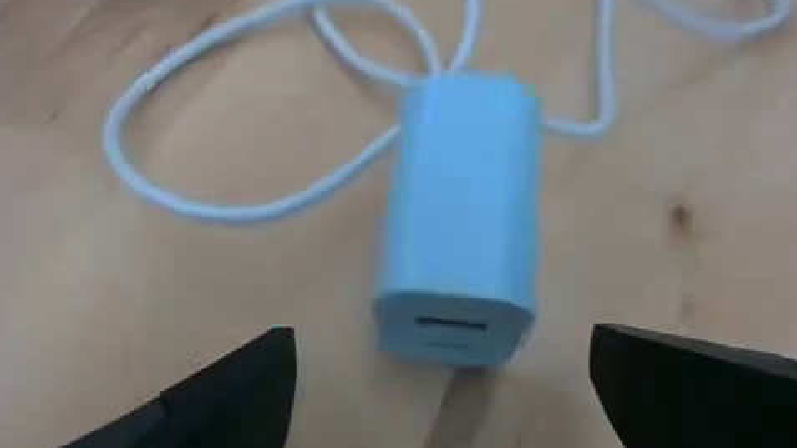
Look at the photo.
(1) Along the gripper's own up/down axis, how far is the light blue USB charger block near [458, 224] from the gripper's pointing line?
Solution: up 0.026 metres
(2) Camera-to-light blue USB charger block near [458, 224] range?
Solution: 0.097 metres
